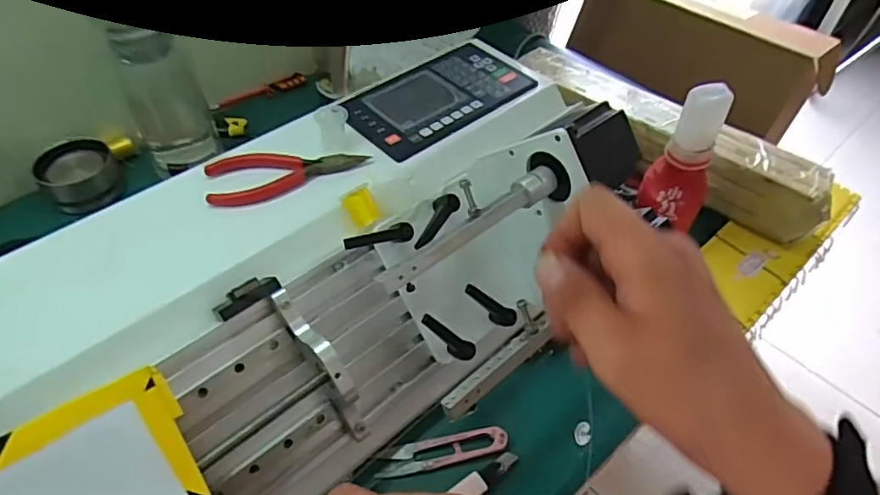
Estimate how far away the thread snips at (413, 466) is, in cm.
43.3
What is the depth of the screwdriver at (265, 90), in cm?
73.7
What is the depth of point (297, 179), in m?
0.43
